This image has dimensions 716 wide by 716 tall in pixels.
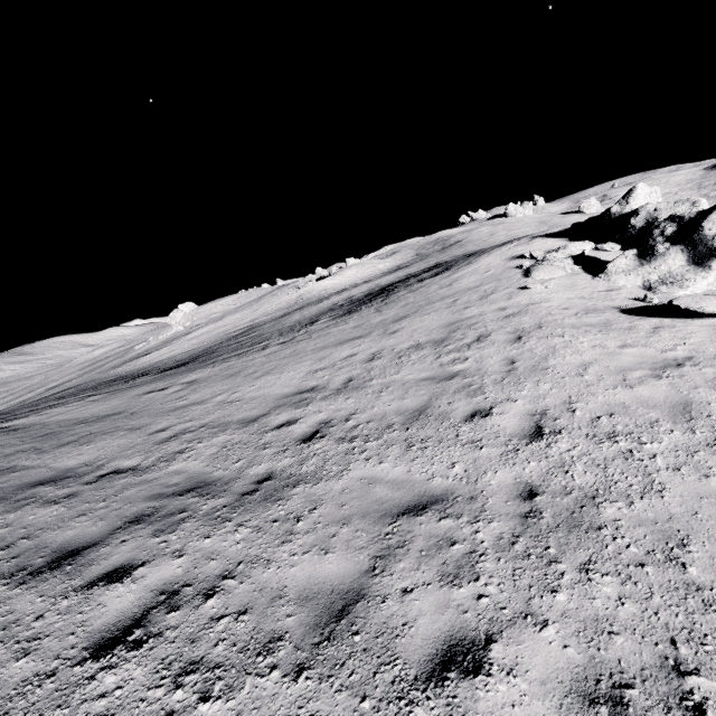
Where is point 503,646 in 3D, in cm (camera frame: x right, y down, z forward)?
(118, 233, 289)

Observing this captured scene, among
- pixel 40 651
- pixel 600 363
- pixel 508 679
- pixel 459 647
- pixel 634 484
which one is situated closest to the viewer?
pixel 508 679

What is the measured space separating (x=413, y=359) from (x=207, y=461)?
18.7 ft

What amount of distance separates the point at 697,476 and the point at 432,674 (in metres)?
3.98

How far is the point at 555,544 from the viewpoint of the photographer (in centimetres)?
376

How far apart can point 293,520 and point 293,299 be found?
41605 millimetres

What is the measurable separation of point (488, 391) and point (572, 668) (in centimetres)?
494

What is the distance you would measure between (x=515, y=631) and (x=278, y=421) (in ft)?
20.6

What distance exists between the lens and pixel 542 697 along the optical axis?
8.30 feet

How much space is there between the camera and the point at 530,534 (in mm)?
3949

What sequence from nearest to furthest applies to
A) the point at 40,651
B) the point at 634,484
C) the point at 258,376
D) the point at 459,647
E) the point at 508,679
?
the point at 508,679
the point at 459,647
the point at 40,651
the point at 634,484
the point at 258,376

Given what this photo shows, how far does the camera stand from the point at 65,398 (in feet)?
72.9

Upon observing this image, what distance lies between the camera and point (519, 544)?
3.85 metres

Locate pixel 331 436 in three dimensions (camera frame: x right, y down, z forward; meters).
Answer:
(-0.52, 1.56, 7.07)

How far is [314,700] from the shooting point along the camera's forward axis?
9.04 feet

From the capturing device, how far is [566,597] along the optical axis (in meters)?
3.19

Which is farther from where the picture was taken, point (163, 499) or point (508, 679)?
point (163, 499)

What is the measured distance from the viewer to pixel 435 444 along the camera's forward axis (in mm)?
5973

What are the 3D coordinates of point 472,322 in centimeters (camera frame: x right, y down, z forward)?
(365, -112, 1139)

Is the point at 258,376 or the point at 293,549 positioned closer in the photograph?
the point at 293,549

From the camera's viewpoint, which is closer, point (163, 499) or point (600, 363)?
point (163, 499)

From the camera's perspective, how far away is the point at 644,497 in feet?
13.7

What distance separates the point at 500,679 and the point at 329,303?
30.0 m
